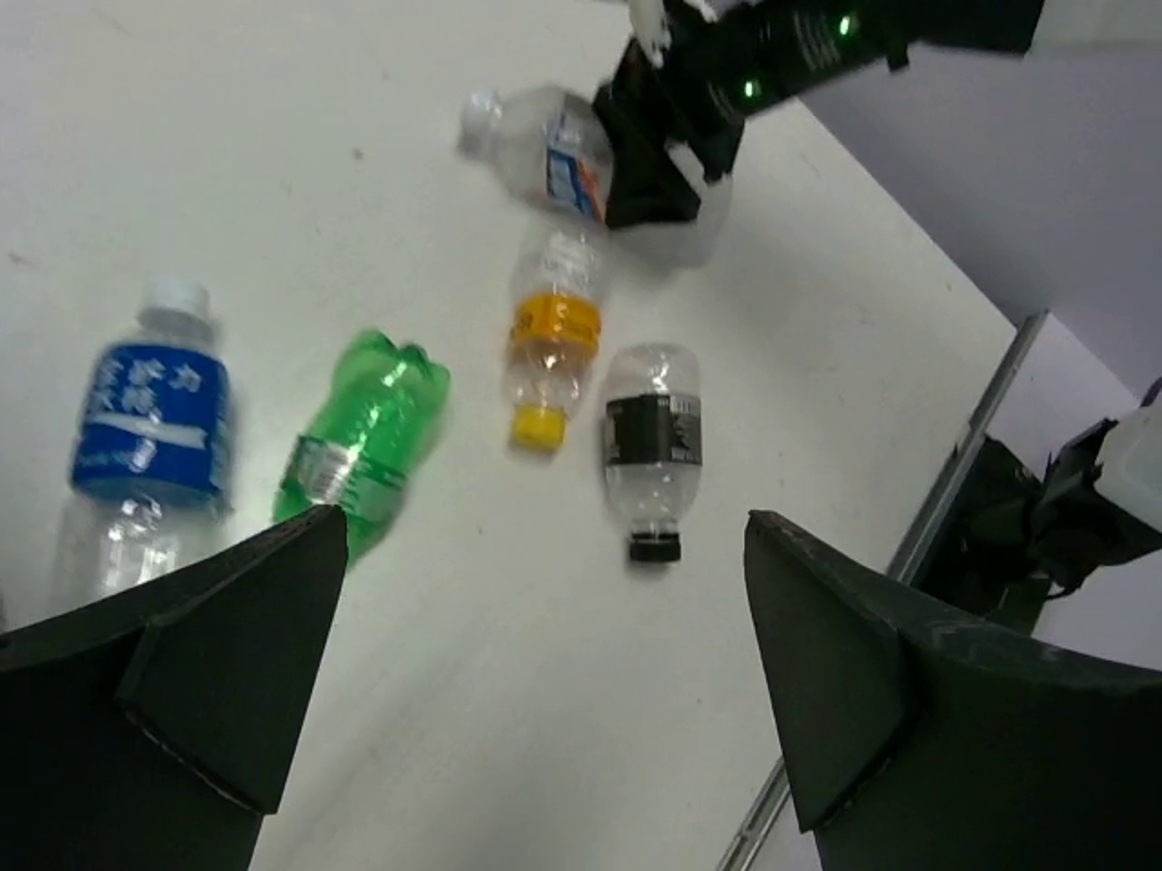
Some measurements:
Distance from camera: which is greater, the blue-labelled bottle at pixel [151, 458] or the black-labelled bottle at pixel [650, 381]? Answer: the black-labelled bottle
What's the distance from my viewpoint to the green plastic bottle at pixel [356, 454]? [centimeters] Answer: 35.7 centimeters
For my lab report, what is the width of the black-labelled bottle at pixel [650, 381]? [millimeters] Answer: 60 millimeters
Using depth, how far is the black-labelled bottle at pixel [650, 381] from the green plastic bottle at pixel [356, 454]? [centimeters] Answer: 18.0 centimeters
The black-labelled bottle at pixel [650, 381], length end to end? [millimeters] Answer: 135 millimeters
